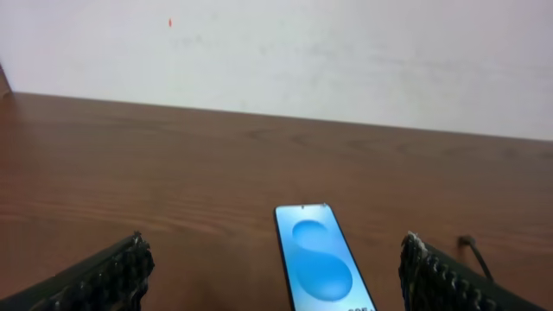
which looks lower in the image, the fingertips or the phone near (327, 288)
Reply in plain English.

The phone near (327, 288) is lower in the image.

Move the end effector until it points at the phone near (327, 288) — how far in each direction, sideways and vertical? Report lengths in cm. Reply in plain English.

4.6 centimetres to the right and 15.6 centimetres down, roughly.

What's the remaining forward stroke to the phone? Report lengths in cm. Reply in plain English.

It's 11.1 centimetres.

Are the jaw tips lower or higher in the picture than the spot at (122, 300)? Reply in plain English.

In the picture, the jaw tips appear higher than the spot at (122, 300).

